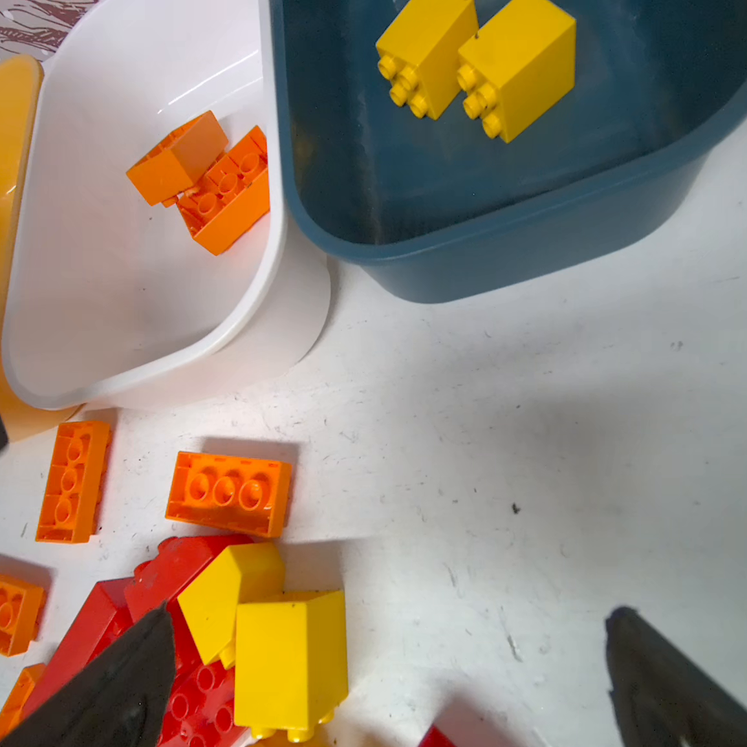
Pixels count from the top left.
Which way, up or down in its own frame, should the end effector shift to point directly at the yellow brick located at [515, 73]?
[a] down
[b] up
b
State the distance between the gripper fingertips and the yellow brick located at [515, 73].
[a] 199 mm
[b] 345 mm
a
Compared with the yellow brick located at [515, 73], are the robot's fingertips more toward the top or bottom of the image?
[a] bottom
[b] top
a
